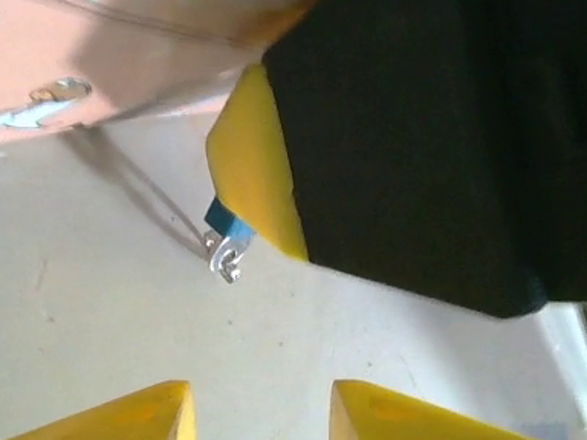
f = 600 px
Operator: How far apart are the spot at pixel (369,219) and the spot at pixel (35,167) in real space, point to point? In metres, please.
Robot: 0.080
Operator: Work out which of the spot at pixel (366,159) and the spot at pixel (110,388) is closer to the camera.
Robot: spot at pixel (366,159)
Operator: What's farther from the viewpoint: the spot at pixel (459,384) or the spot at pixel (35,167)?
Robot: spot at pixel (459,384)
